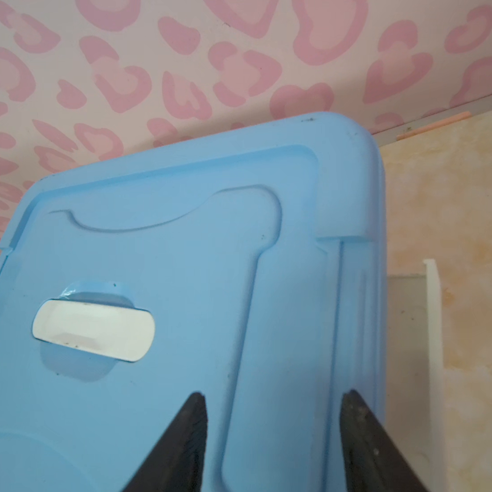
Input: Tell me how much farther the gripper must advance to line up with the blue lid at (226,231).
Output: 7.5 cm.
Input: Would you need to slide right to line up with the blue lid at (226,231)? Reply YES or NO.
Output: NO.
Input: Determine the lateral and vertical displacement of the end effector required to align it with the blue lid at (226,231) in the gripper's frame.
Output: 2.0 cm left, 2.2 cm up.
